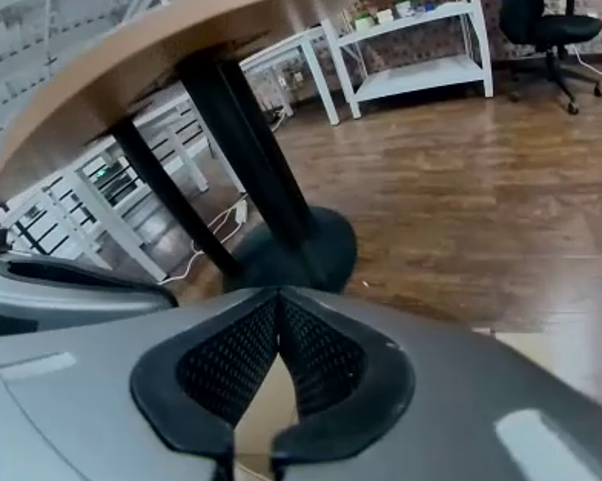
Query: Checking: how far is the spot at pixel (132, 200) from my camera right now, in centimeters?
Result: approximately 218.9 centimeters
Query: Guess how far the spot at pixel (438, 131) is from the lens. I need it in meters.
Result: approximately 1.083 meters
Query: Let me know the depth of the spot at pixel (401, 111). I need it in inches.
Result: approximately 54.7 inches
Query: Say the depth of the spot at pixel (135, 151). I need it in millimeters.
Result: approximately 551 millimeters
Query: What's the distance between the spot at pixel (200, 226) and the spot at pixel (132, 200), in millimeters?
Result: approximately 2100 millimeters
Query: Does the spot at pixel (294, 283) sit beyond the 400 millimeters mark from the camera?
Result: yes
